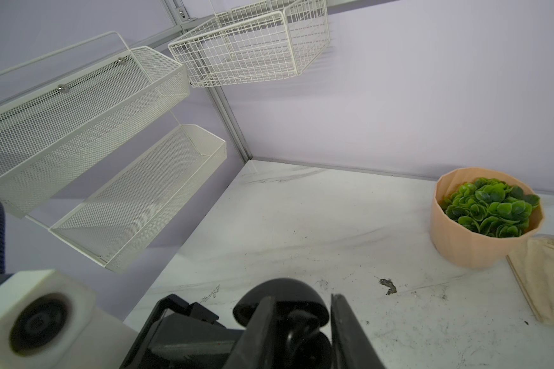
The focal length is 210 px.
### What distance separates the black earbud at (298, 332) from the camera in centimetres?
The distance between the camera and the black earbud at (298, 332) comes out to 9.5cm.

